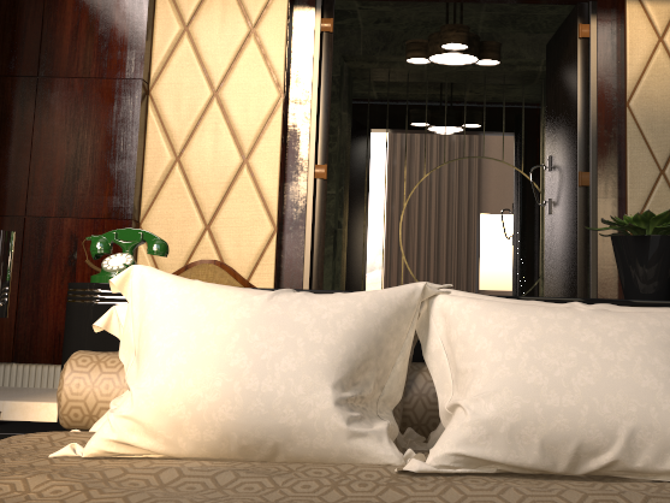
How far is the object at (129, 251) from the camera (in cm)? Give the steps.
Endpoints: (88, 260), (163, 240)
Actual span ≈ 18.0 cm
Span in the image = √((163 - 88)² + (260 - 240)²) = 78 px
Focal length ≈ 1070 px
Depth = focal length · actual span / span in the image = 1070 · 18.0 / 78 = 246.9 cm
